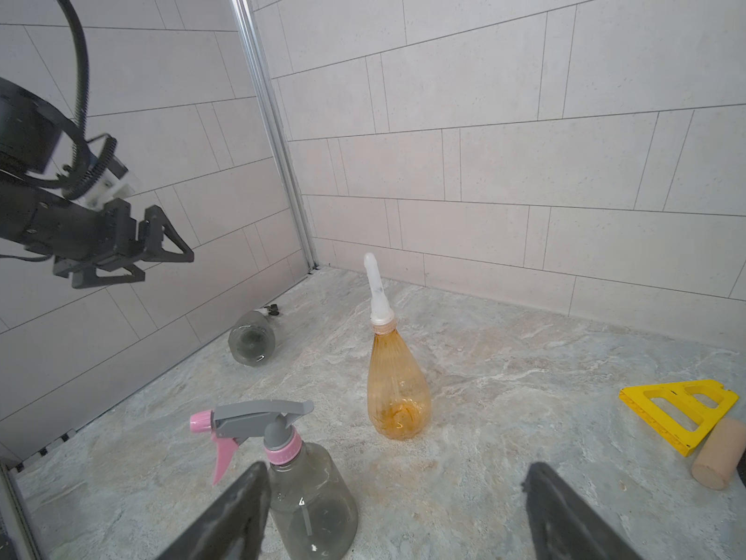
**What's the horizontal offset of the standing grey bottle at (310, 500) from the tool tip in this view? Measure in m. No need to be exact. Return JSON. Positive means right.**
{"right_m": -0.08}

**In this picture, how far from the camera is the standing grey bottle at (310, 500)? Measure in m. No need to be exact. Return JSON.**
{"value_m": 0.30}

